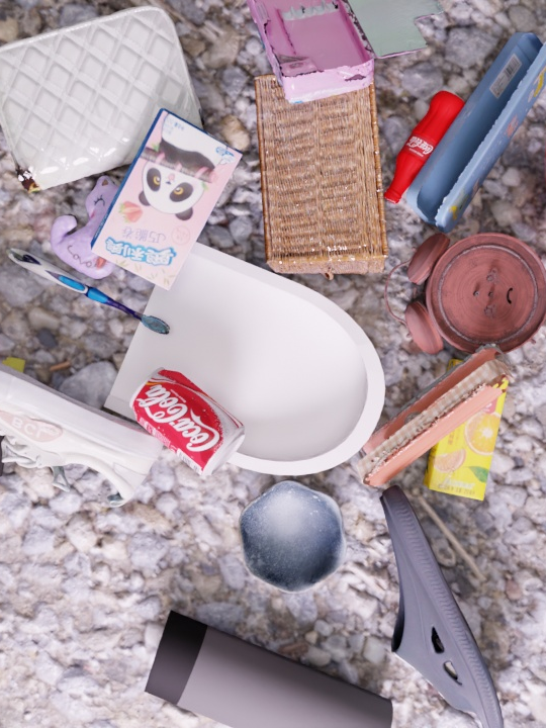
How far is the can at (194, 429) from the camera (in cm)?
89.9
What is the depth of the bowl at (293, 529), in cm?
93.5
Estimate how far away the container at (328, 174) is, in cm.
89.6
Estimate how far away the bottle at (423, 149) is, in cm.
93.2
